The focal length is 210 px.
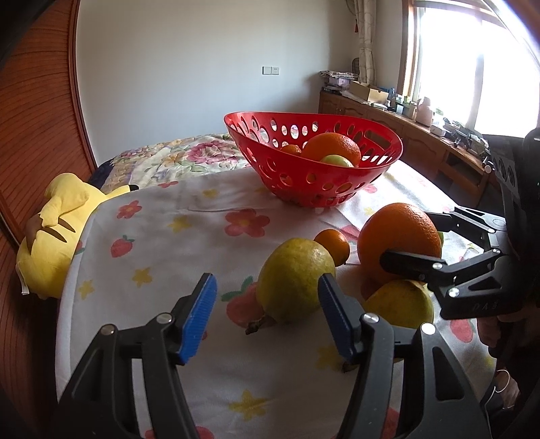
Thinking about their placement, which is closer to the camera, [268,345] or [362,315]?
[362,315]

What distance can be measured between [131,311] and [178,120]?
1.963 meters

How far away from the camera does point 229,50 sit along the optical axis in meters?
1.342

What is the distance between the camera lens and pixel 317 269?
0.449 feet

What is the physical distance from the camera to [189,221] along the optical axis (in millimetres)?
243

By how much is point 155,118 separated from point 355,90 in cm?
184.1

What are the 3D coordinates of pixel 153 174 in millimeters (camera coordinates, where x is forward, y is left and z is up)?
(842, 533, 232)

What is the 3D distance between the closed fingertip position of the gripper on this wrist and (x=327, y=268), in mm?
45

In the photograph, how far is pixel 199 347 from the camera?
0.135 metres

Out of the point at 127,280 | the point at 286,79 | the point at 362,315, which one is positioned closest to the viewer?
the point at 362,315

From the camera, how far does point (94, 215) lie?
244mm

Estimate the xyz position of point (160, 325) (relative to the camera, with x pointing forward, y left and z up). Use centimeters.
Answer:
(6.5, 4.1, -3.9)

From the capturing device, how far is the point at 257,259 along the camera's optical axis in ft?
0.668

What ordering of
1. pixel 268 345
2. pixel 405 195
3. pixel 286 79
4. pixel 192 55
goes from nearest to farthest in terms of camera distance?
1. pixel 268 345
2. pixel 405 195
3. pixel 192 55
4. pixel 286 79

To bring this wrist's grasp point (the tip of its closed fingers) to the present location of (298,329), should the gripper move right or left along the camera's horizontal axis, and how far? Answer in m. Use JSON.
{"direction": "right", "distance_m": 0.024}

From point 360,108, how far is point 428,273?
1.828 m

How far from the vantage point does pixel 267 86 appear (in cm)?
170.2

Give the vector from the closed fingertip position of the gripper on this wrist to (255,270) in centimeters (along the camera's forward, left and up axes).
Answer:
(6.3, 1.2, -0.8)

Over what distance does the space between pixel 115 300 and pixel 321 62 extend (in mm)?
2416

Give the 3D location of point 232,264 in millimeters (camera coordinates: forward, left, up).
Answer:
(198, 35, -39)

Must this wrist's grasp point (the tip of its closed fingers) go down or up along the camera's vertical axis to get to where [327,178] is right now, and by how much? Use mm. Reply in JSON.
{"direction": "up", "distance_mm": 78}

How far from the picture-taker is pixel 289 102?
6.163ft

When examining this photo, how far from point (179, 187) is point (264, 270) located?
22.3 centimetres

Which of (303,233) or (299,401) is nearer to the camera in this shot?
(299,401)

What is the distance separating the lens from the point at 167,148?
106.2cm

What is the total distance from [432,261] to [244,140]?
0.192 metres

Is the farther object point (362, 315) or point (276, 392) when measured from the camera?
point (276, 392)
